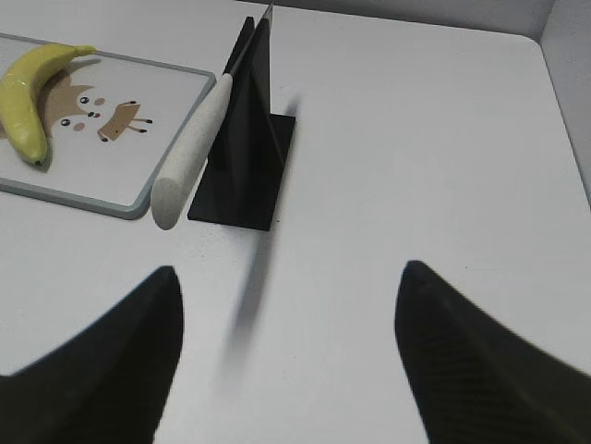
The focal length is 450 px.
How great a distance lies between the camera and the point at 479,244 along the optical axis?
1.398ft

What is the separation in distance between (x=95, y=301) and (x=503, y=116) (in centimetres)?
47.6

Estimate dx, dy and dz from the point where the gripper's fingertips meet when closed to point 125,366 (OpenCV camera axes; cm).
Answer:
(-3.0, 0.3, -3.9)

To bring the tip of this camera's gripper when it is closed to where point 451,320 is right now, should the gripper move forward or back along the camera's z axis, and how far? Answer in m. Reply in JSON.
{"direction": "back", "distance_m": 0.032}

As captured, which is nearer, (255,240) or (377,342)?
(377,342)

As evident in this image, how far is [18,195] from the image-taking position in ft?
1.43

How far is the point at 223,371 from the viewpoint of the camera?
34.6cm

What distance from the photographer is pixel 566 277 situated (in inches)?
16.05

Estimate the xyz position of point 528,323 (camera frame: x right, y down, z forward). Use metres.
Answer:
(0.192, 0.098, 0.380)

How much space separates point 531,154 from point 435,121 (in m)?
0.11

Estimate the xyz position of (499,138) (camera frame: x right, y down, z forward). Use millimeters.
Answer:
(227, -75, 513)

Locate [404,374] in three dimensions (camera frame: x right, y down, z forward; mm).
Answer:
(83, 130, 351)

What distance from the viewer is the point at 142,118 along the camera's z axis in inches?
19.74

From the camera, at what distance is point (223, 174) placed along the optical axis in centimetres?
37.3

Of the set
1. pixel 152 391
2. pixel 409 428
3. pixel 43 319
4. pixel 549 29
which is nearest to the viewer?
pixel 152 391

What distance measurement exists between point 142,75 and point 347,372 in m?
0.41

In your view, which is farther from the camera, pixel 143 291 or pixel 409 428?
pixel 409 428

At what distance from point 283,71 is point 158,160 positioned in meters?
0.20

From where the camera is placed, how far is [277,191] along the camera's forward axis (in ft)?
1.49

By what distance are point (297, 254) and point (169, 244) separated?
11.7 cm

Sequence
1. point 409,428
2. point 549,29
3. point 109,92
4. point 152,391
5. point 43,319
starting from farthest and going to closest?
point 549,29
point 109,92
point 43,319
point 409,428
point 152,391

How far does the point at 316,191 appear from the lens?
457 mm

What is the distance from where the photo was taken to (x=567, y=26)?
0.56 meters

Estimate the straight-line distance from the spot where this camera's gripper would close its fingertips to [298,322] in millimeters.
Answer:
261

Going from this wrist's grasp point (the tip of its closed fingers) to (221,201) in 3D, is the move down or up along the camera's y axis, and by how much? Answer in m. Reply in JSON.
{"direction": "up", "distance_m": 0.029}

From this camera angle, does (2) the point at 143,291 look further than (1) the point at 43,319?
No

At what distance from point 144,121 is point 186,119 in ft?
0.15
